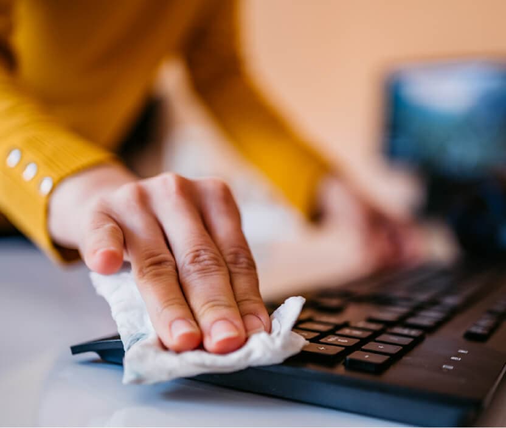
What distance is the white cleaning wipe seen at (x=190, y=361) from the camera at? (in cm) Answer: 35.8 cm.
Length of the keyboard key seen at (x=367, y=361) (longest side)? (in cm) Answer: 1.9 cm.
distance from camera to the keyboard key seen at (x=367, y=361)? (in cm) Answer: 36.7 cm.
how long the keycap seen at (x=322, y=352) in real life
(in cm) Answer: 1.9 cm.
